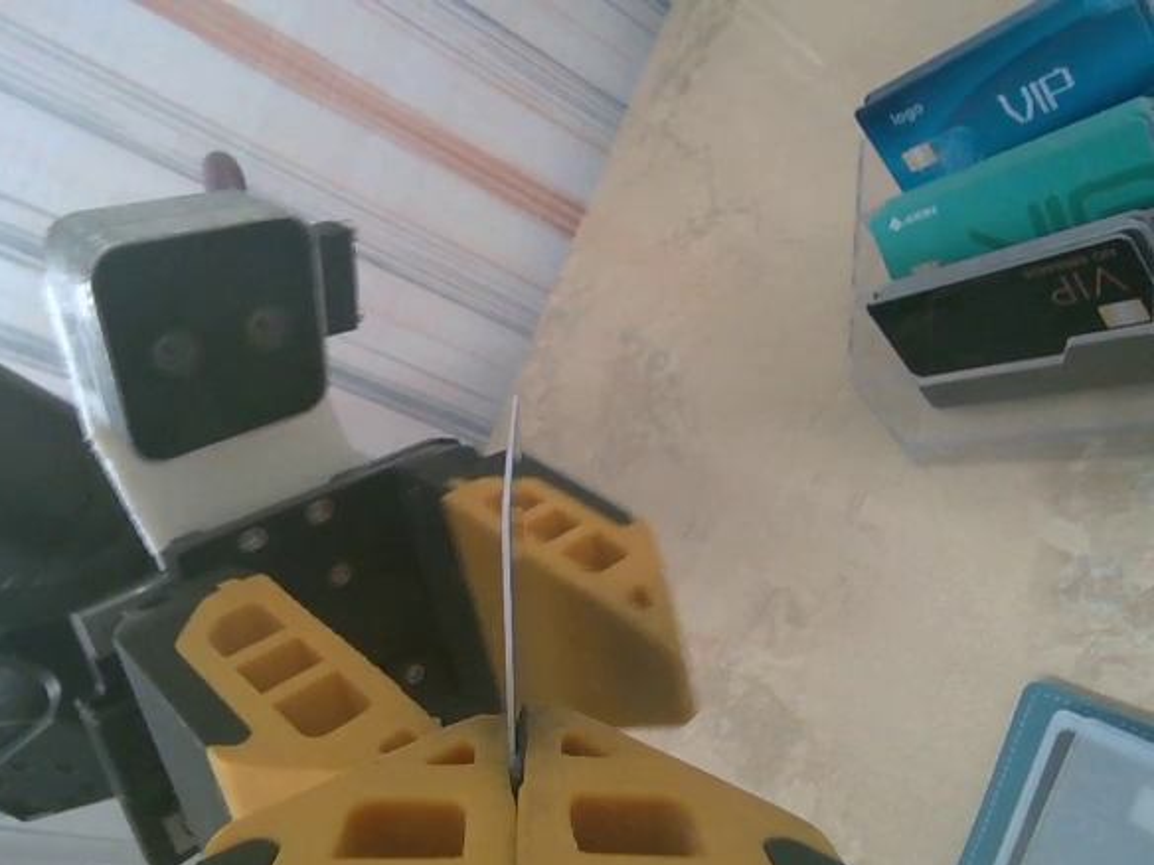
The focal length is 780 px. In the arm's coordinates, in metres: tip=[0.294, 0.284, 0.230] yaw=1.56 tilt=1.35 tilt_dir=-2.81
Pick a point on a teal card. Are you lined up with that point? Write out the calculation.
Teal card: pixel (1026, 198)
Going straight down, the gripper lands: right of the image
Offset right in the image ≈ 0.054 m (as if seen from straight overhead; perspective puts the point's pixel left of the landing spot)
Offset up in the image ≈ 0.194 m
Image right, in the arm's axes = (cos(yaw), sin(yaw)) = (cos(1.56), sin(1.56)) = (0.011, 1.000)
Image up, in the arm's axes = (-sin(yaw), cos(yaw)) = (-1.000, 0.011)
Move = offset right × image right + offset up × image up = 0.054 × (0.011, 1.000) + 0.194 × (-1.000, 0.011) = (-0.193, 0.056) m
Goal = tip + move = (0.294, 0.284) + (-0.193, 0.056) = (0.101, 0.340) m
Length of the move = √((-0.193)² + 0.056²) = 0.201 m
Lined up (within 0.02 m)? 0.201 ≥ 0.02, so no
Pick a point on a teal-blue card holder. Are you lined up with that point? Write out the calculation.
Teal-blue card holder: pixel (1075, 832)
Going straight down, the gripper lands: right of the image
Offset right in the image ≈ -0.032 m
Offset up in the image ≈ 0.030 m
Image right, in the arm's axes = (cos(yaw), sin(yaw)) = (cos(1.56), sin(1.56)) = (0.011, 1.000)
Image up, in the arm's axes = (-sin(yaw), cos(yaw)) = (-1.000, 0.011)
Move = offset right × image right + offset up × image up = -0.032 × (0.011, 1.000) + 0.030 × (-1.000, 0.011) = (-0.030, -0.032) m
Goal = tip + move = (0.294, 0.284) + (-0.030, -0.032) = (0.264, 0.252) m
Length of the move = √((-0.030)² + (-0.032)²) = 0.044 m
Lined up (within 0.02 m)? 0.044 ≥ 0.02, so no
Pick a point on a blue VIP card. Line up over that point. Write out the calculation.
Blue VIP card: pixel (996, 89)
Going straight down, the gripper lands: right of the image
Offset right in the image ≈ 0.067 m (as if seen from straight overhead; perspective puts the point's pixel left of the landing spot)
Offset up in the image ≈ 0.230 m
Image right, in the arm's axes = (cos(yaw), sin(yaw)) = (cos(1.56), sin(1.56)) = (0.011, 1.000)
Image up, in the arm's axes = (-sin(yaw), cos(yaw)) = (-1.000, 0.011)
Move = offset right × image right + offset up × image up = 0.067 × (0.011, 1.000) + 0.230 × (-1.000, 0.011) = (-0.229, 0.070) m
Goal = tip + move = (0.294, 0.284) + (-0.229, 0.070) = (0.065, 0.354) m
Length of the move = √((-0.229)² + 0.070²) = 0.239 m
Already lined up (within 0.02 m)? 0.239 ≥ 0.02, so no
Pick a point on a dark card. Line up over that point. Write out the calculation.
Dark card: pixel (1016, 297)
Going straight down, the gripper lands: right of the image
Offset right in the image ≈ 0.035 m (as if seen from straight overhead; perspective puts the point's pixel left of the landing spot)
Offset up in the image ≈ 0.169 m
Image right, in the arm's axes = (cos(yaw), sin(yaw)) = (cos(1.56), sin(1.56)) = (0.011, 1.000)
Image up, in the arm's axes = (-sin(yaw), cos(yaw)) = (-1.000, 0.011)
Move = offset right × image right + offset up × image up = 0.035 × (0.011, 1.000) + 0.169 × (-1.000, 0.011) = (-0.169, 0.037) m
Goal = tip + move = (0.294, 0.284) + (-0.169, 0.037) = (0.125, 0.321) m
Length of the move = √((-0.169)² + 0.037²) = 0.173 m
Already lined up (within 0.02 m)? 0.173 ≥ 0.02, so no
